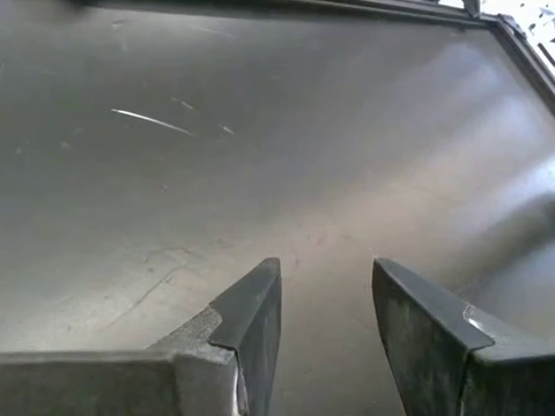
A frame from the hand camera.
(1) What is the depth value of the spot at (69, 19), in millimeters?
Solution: The spot at (69, 19) lies at roughly 257 mm from the camera.
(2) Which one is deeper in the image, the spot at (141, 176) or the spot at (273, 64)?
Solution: Seen from the camera, of the spot at (273, 64) and the spot at (141, 176) the further one is the spot at (273, 64).
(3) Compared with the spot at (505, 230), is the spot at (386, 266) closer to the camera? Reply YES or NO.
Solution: YES
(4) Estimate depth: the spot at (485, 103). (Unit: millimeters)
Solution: Measured from the camera, the spot at (485, 103) is 446 mm away.
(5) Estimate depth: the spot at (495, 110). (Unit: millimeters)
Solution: The camera sees the spot at (495, 110) at a depth of 448 mm.
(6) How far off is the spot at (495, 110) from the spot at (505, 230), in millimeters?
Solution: A string stretched from the spot at (505, 230) to the spot at (495, 110) would measure 187 mm.
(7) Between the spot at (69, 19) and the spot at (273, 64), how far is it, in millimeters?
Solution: The direct distance between the spot at (273, 64) and the spot at (69, 19) works out to 150 mm.
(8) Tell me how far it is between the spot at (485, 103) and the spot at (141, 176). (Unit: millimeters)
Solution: distance from the spot at (485, 103) to the spot at (141, 176) is roughly 415 mm
